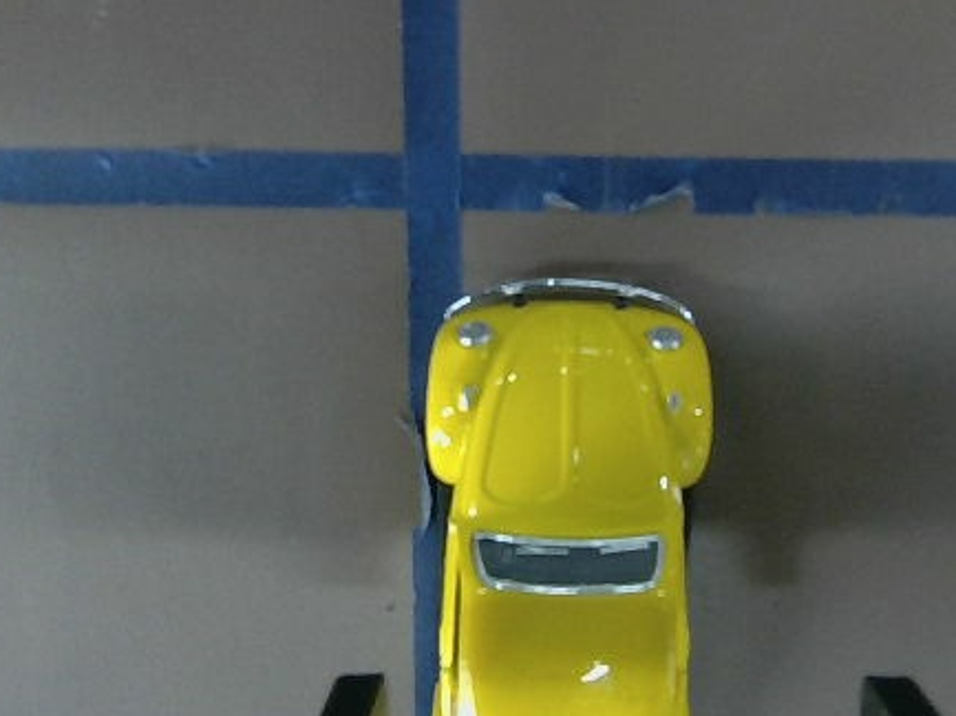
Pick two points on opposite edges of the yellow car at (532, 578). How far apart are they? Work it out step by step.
Real span ≈ 4.0 cm
Edges: (444, 578), (685, 578)
Span in the image = 685 - 444 = 241 px
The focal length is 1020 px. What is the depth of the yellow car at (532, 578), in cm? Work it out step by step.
Depth = focal length · real span / span in the image = 1020 · 4.0 / 241 = 16.9 cm
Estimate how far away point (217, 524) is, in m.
0.194
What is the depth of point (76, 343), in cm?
18.8
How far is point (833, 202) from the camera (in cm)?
18.3
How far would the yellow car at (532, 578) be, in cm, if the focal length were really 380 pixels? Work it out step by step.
Depth = focal length · real span / span in the image = 380 · 4.0 / 241 = 6.3 cm
